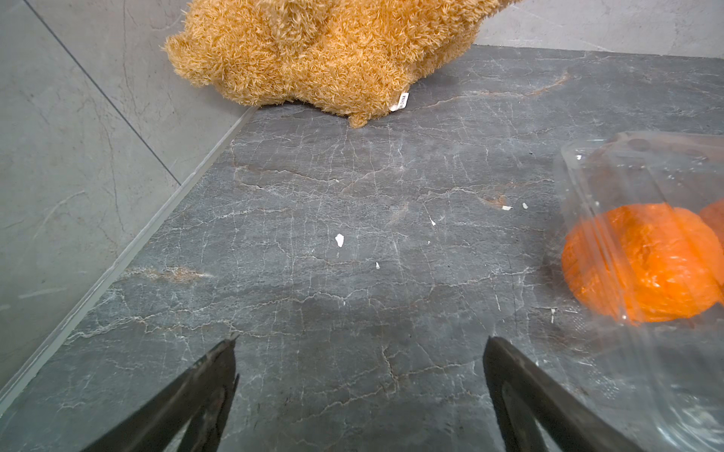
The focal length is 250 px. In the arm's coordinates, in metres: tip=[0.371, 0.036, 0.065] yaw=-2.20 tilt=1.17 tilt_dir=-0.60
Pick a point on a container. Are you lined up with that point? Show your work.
Container: pixel (645, 371)
Where the gripper would land if lowered vertically: (367, 384)
Error right in the picture ≈ 0.142 m
Error up in the picture ≈ 0.003 m
Picture right, in the arm's axes = (cos(yaw), sin(yaw)) = (cos(-2.20), sin(-2.20)) = (-0.589, -0.808)
Picture up, in the arm's axes = (-sin(yaw), cos(yaw)) = (0.808, -0.589)
Move = error right * picture right + error up * picture up = 0.142 * (-0.589, -0.808) + 0.003 * (0.808, -0.589) = (-0.081, -0.117) m
New position = tip + move = (0.371, 0.036) + (-0.081, -0.117) = (0.290, -0.081) m
Distance to move = sqrt((-0.081)^2 + (-0.117)^2) = 0.142 m
Lined up (within 0.02 m)? 0.142 >= 0.02, so no
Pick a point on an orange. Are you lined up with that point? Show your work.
Orange: pixel (657, 280)
Where the gripper would land if lowered vertically: (367, 384)
Error right in the picture ≈ 0.127 m
Error up in the picture ≈ 0.027 m
Picture right, in the arm's axes = (cos(yaw), sin(yaw)) = (cos(-2.20), sin(-2.20)) = (-0.589, -0.808)
Picture up, in the arm's axes = (-sin(yaw), cos(yaw)) = (0.808, -0.589)
Move = error right * picture right + error up * picture up = 0.127 * (-0.589, -0.808) + 0.027 * (0.808, -0.589) = (-0.053, -0.119) m
New position = tip + move = (0.371, 0.036) + (-0.053, -0.119) = (0.318, -0.083) m
Distance to move = sqrt((-0.053)^2 + (-0.119)^2) = 0.130 m
Lined up (within 0.02 m)? 0.130 >= 0.02, so no
